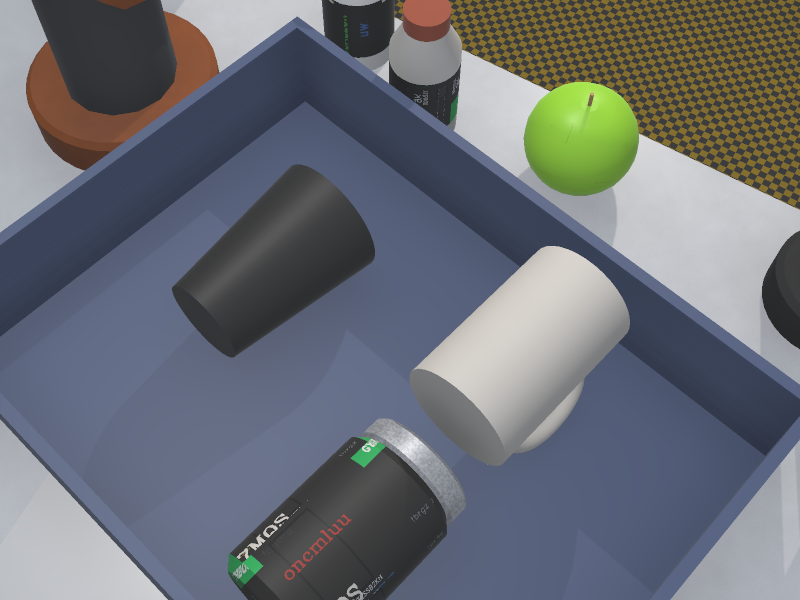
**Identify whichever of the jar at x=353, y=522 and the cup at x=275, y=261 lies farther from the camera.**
Between the jar at x=353, y=522 and the cup at x=275, y=261, the object deeper in the scene is the cup.

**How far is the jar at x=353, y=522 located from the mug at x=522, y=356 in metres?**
The jar at x=353, y=522 and the mug at x=522, y=356 sit about 0.118 m from each other.

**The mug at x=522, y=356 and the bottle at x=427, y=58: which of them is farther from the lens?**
In terms of distance to the camera, between the mug at x=522, y=356 and the bottle at x=427, y=58 the larger belongs to the bottle.

